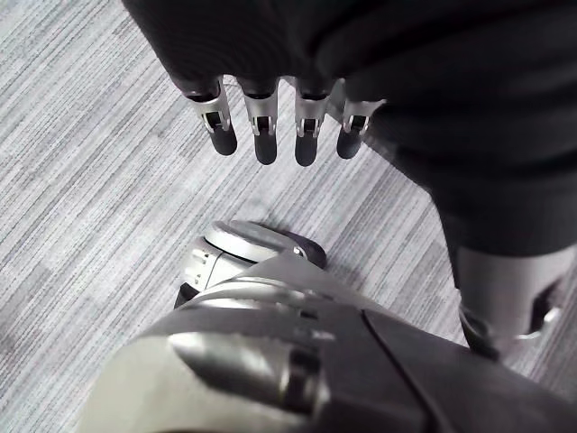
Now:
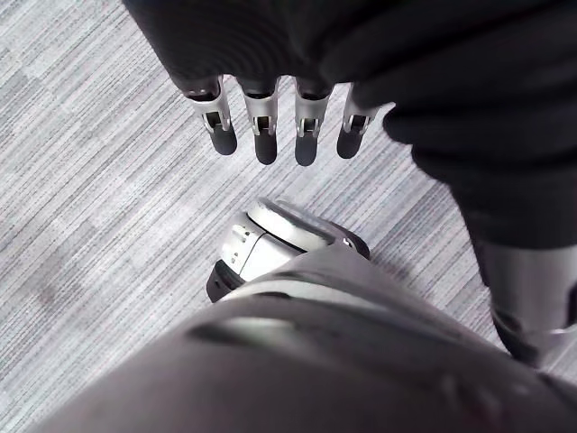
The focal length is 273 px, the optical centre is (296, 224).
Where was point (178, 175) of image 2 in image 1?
[131, 205]
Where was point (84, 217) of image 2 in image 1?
[36, 261]
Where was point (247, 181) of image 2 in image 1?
[202, 203]
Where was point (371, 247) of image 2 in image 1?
[327, 250]
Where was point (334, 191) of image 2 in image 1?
[286, 203]
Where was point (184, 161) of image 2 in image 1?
[135, 191]
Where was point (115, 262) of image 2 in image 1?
[75, 302]
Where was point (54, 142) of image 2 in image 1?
out of view
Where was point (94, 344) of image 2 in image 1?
[63, 388]
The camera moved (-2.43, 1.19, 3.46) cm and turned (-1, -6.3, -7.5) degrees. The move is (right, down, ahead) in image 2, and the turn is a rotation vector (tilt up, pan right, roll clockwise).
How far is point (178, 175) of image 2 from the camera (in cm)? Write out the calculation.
Same point in image 1: (131, 205)
Lens distortion: small
With the camera's turn undone = (131, 205) rotated by (1, 6.3, 7.5) degrees = (173, 183)
Disparity in y = 183 − 175 = 8 px, too small to triangulate
Depth by eye ≈ 53.9 cm
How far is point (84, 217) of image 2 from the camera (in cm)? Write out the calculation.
Same point in image 1: (36, 261)
Lens distortion: small
With the camera's turn undone = (36, 261) rotated by (1, 6.3, 7.5) degrees = (86, 224)
Disparity in y = 224 − 217 = 7 px, too small to triangulate
Depth by eye ≈ 53.3 cm
